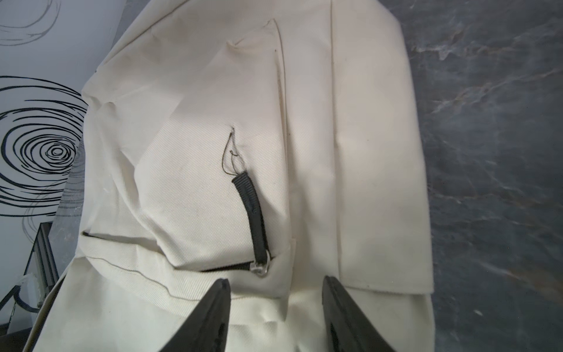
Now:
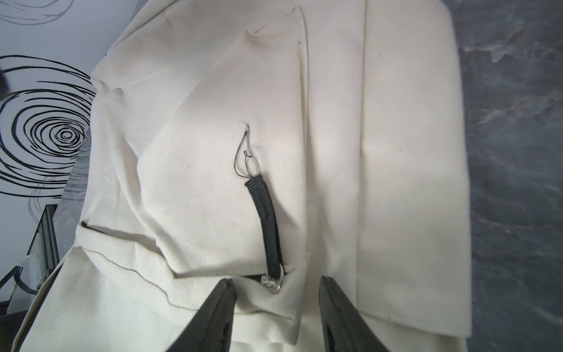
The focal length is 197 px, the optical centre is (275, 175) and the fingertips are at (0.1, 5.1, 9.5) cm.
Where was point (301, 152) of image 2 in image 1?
[281, 147]
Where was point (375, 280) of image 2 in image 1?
[354, 256]
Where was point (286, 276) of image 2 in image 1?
[272, 260]
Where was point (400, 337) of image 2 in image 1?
[380, 303]
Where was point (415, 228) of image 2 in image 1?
[384, 207]
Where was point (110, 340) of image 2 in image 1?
[116, 341]
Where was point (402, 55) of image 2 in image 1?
[364, 59]
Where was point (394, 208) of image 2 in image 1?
[366, 191]
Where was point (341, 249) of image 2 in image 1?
[323, 233]
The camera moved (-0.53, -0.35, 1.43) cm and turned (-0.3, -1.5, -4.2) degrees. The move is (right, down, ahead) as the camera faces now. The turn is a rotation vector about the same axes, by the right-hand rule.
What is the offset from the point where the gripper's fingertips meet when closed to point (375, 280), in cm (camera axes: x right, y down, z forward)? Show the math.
Match in image 1: (354, 256)
Lens distortion: small
Corrected for the turn = (354, 256) rotated by (0.3, 1.5, 4.2) degrees = (354, 261)
Disparity in x = 354 - 375 = -21 px
Pixels from centre = 354 - 275 = 79 px
Depth = (focal length · move right - pixels from centre · move ahead) / disparity = (197 · (-0.53) - 79 · 1.43) / (-21) = (-104.41 - 112.97) / (-21) = -217.38 / (-21) = 10.4 cm
Right of the camera ≈ 5.3 cm
Down from the camera ≈ 5.1 cm
Offset = (right, down, depth) - fingertips = (5.3, 5.1, 10.4) - (0.1, 5.1, 9.5) = (5.2, 0.0, 0.9) cm
Between the fingers? no
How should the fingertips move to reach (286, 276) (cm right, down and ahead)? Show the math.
Match in image 1: (272, 260)
Lens distortion: small
Corrected for the turn = (272, 260) rotated by (0.3, 1.5, 4.2) degrees = (271, 258)
Disparity in y = 258 - 276 = -18 px
Pixels from centre = 258 - 175 = 83 px
Depth = (focal length · move down - pixels from centre · move ahead) / disparity = (197 · (-0.35) - 83 · 1.43) / (-18) = (-68.95 - 118.69) / (-18) = -187.64 / (-18) = 10.4 cm
Right of the camera ≈ 0.6 cm
Down from the camera ≈ 5.0 cm
Offset = (right, down, depth) - fingertips = (0.6, 5.0, 10.4) - (0.1, 5.1, 9.5) = (0.5, -0.1, 0.9) cm
Between the fingers? maybe
